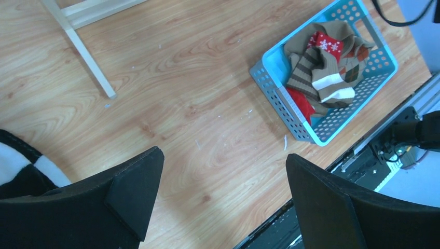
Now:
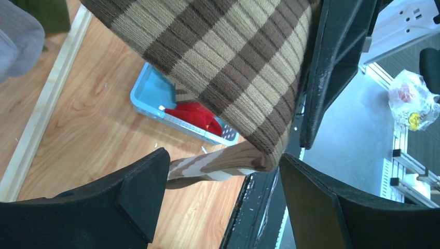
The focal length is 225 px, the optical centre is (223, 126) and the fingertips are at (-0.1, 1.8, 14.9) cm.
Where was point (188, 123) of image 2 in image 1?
[295, 104]
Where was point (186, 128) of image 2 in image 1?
[285, 109]
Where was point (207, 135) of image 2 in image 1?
[304, 124]
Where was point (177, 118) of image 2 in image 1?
[289, 95]
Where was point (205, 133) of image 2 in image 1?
[304, 122]
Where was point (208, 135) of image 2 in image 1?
[304, 125]
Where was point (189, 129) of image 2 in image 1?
[287, 113]
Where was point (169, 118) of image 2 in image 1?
[283, 90]
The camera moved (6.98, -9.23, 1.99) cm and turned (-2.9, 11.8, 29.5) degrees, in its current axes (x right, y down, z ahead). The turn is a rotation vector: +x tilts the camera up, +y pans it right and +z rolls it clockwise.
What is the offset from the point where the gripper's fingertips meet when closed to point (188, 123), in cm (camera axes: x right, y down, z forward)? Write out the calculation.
In image 1: (295, 104)
Lens distortion: small
Corrected for the turn = (295, 104) rotated by (2.9, -11.8, -29.5) degrees = (227, 74)
Shift in y = 74 - 123 = -49 px
Pixels from centre = 74 - 126 = -52 px
Depth = (focal length * move down - pixels from centre * move ahead) / shift = (225 * (-9.23) - (-52) * 1.99) / (-49) = (-2076.75 - (-103.48)) / (-49) = -1973.27 / (-49) = 40.3 cm
Right of the camera = (x - centre x) * depth / focal length = (188 - 223) * 40.3 / 225 = -6.3 cm
Down from the camera = (y - centre y) * depth / focal length = (123 - 126) * 40.3 / 225 = -0.5 cm
From the fingertips = (right, down, depth) - fingertips = (-6.3, -0.5, 40.3) - (-0.1, 1.8, 14.9) = (-6.2, -2.3, 25.4) cm
Would the fingertips close on that exact spot? no
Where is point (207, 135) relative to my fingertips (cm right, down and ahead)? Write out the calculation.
In image 1: (304, 124)
Lens distortion: small
Corrected for the turn = (304, 124) rotated by (2.9, -11.8, -29.5) degrees = (243, 87)
Shift in y = 87 - 135 = -48 px
Pixels from centre = 87 - 126 = -39 px
Depth = (focal length * move down - pixels from centre * move ahead) / shift = (225 * (-9.23) - (-39) * 1.99) / (-48) = (-2076.75 - (-77.61)) / (-48) = -1999.14 / (-48) = 41.6 cm
Right of the camera ≈ -3.1 cm
Down from the camera ≈ 1.5 cm
From the fingertips = (right, down, depth) - fingertips = (-3.1, 1.5, 41.6) - (-0.1, 1.8, 14.9) = (-3.0, -0.3, 26.7) cm
Would the fingertips close on that exact spot? no
